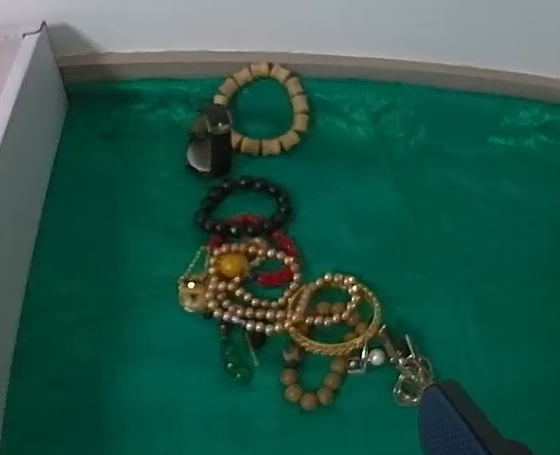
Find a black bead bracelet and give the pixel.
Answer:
[244, 207]

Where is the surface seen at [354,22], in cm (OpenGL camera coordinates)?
(7.3, 18.7, -46.3)

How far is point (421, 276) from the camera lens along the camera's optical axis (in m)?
0.412

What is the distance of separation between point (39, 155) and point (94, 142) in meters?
0.065

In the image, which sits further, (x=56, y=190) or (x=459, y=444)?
(x=56, y=190)

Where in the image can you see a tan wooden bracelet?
(265, 112)

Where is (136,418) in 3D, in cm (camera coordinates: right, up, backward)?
(-9.3, -12.9, -33.0)

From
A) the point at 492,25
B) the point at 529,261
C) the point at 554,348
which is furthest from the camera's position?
the point at 492,25

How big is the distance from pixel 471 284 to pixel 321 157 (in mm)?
172

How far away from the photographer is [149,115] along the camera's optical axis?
0.487 m

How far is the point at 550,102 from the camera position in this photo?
0.510 m

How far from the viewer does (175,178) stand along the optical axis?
44.9 centimetres

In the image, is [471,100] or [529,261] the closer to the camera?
[529,261]

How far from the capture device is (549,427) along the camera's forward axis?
0.345m

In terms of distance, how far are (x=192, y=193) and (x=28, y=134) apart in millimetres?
146

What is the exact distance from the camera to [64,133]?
0.473 metres

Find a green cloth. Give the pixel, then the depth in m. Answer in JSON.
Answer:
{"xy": [543, 265], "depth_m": 0.426}

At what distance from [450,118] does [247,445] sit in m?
0.352

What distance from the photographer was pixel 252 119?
19.27 inches

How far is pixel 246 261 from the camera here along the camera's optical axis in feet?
1.306
